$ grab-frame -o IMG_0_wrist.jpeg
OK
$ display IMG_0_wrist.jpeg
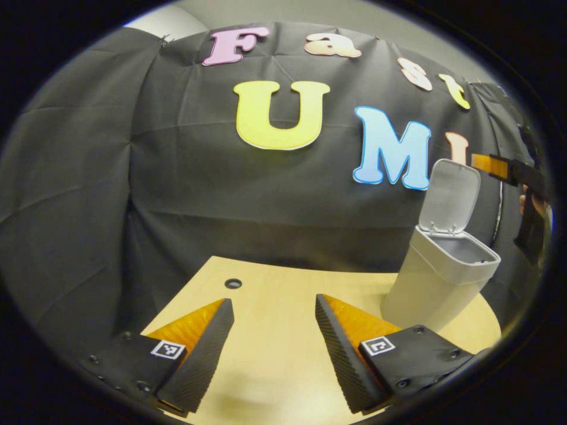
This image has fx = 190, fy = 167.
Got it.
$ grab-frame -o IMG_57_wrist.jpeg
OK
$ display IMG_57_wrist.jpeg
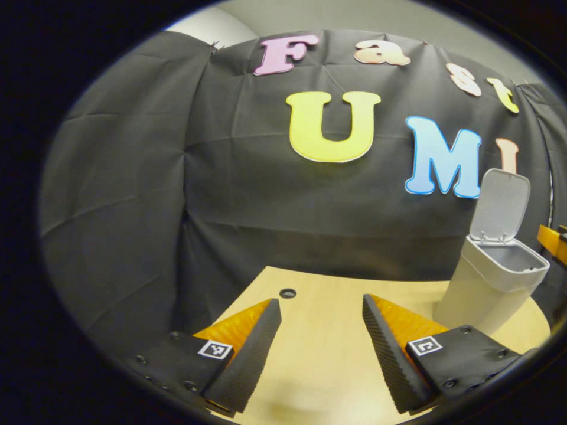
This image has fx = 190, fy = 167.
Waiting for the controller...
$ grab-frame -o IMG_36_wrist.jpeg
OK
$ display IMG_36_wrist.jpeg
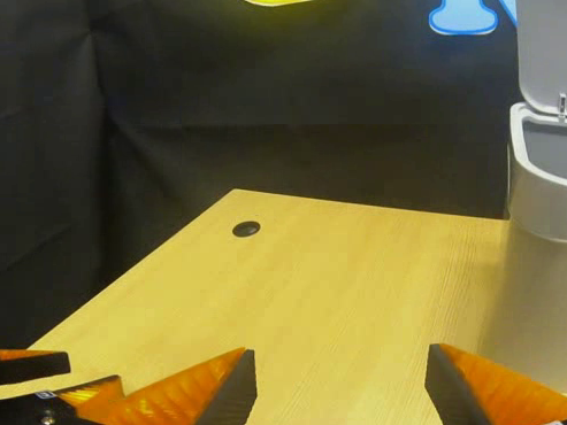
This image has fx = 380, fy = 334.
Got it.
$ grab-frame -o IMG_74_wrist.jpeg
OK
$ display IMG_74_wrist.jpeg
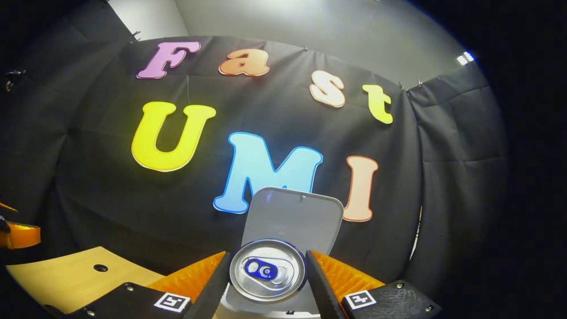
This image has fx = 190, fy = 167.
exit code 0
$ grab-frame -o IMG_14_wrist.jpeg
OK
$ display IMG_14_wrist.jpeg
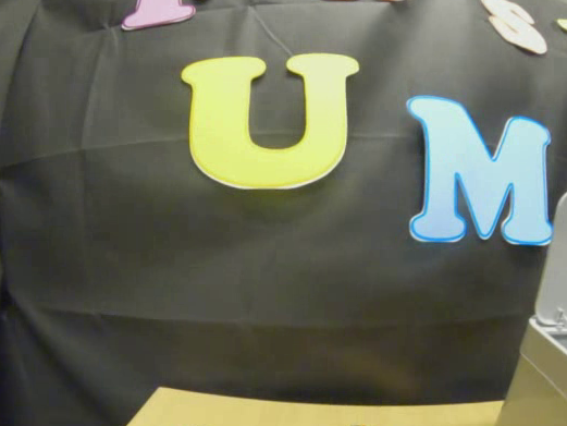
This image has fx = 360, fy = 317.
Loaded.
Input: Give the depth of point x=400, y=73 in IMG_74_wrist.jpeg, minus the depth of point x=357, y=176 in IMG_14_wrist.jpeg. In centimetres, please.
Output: 26.3 centimeters.
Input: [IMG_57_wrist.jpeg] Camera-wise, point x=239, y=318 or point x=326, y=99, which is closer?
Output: Point x=239, y=318.
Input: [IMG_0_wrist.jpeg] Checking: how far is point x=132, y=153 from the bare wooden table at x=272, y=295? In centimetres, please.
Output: 85.1 centimeters.
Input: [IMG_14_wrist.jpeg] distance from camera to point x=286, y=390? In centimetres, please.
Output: 59.3 centimeters.
